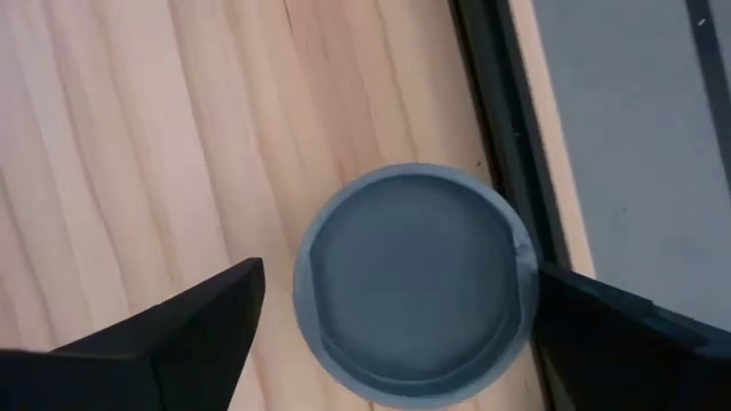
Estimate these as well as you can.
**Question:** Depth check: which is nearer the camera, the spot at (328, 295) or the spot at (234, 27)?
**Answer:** The spot at (328, 295)

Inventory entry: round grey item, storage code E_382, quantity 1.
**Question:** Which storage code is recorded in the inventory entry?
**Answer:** E_382

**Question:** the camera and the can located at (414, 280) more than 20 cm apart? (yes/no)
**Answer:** No

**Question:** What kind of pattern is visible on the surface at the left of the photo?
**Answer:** Wood grain lines

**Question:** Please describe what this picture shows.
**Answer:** A round, blue-grey object with a raised rim is positioned between two dark gripper fingers above a light wooden surface, with a dark strip and a grey area to the right.

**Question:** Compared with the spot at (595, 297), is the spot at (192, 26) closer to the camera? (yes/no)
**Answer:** No

